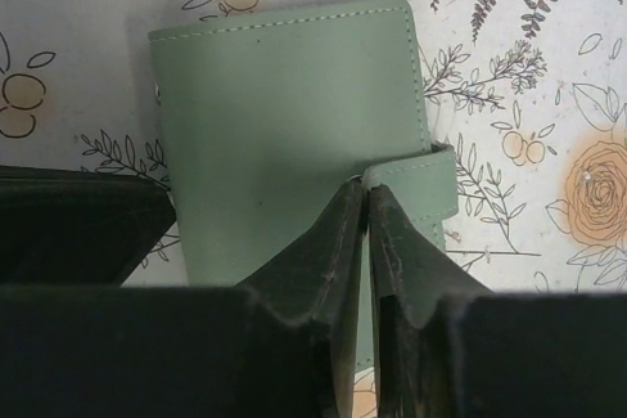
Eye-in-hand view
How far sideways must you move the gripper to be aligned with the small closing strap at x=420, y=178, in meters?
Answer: Maybe 0.016 m right.
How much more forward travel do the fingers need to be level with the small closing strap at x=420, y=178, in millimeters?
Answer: Estimated 12 mm.
